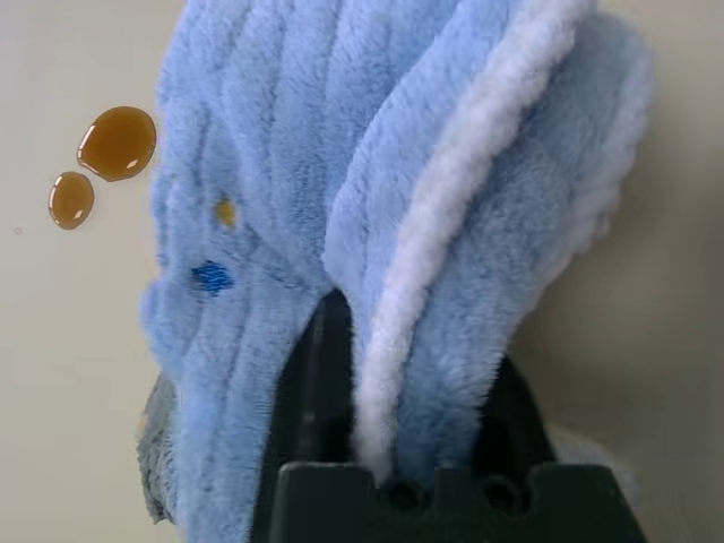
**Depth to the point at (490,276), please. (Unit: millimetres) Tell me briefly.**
It's 83 millimetres away.

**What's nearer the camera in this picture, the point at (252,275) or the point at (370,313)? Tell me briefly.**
The point at (370,313) is in front.

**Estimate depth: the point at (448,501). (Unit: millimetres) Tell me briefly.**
Its depth is about 62 millimetres.

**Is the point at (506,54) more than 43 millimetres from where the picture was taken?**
yes

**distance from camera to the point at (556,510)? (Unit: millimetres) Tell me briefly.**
I'd estimate 63 millimetres.

